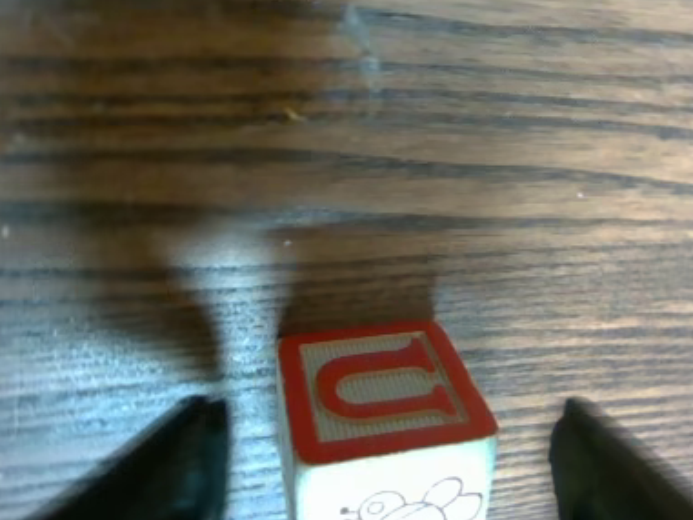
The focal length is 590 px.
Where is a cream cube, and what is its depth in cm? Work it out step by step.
Position in the image: (388, 420)
Opposite edges: (281, 434), (495, 434)
Apparent size = 495 - 281 = 214 px
True size ~ 3.1 cm
Distance from the camera = focal length * true size / apparent size = 590 * 3.1 / 214 = 8.5 cm
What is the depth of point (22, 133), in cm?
8.0
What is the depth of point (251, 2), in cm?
8.1
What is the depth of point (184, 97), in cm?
8.4
